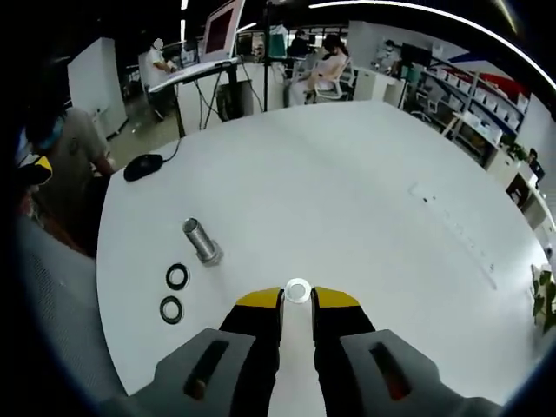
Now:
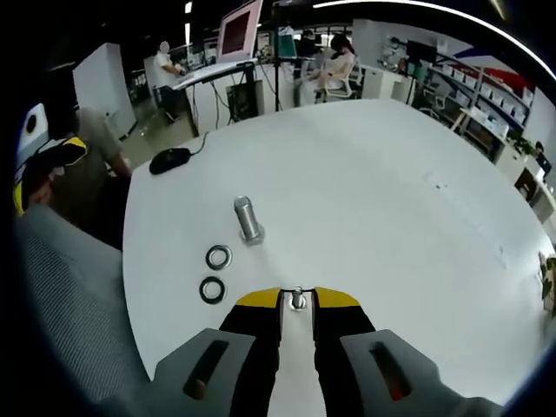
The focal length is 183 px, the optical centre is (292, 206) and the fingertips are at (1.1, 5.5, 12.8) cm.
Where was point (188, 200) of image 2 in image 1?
[156, 211]
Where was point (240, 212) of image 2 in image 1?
[190, 236]
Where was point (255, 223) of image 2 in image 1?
[211, 245]
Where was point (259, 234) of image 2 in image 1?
[216, 256]
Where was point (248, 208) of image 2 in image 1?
[198, 231]
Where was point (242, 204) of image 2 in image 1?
[191, 229]
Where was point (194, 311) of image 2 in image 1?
[155, 330]
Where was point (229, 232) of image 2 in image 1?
[190, 250]
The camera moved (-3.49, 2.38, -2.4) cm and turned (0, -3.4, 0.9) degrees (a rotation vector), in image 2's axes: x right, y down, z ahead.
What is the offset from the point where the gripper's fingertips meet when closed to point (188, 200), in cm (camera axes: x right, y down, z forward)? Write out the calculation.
Same point in image 1: (156, 211)
Lens distortion: too large to triangulate
Depth by eye ≈ 28.2 cm
Right of the camera ≈ -17.9 cm
Down from the camera ≈ -1.0 cm
From the fingertips = (right, down, depth) − fingertips = (-17.9, -1.0, 28.2) − (1.1, 5.5, 12.8) = (-19.0, -6.5, 15.4) cm
If I closed now, would that point be between the fingertips? no
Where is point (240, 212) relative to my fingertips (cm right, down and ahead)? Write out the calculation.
Same point in image 1: (190, 236)
Lens distortion: too large to triangulate
Depth by eye ≈ 18.8 cm
Right of the camera ≈ -5.5 cm
Down from the camera ≈ 0.7 cm
From the fingertips = (right, down, depth) − fingertips = (-5.5, 0.7, 18.8) − (1.1, 5.5, 12.8) = (-6.6, -4.8, 6.0) cm
If I closed now, would that point be between the fingertips? no
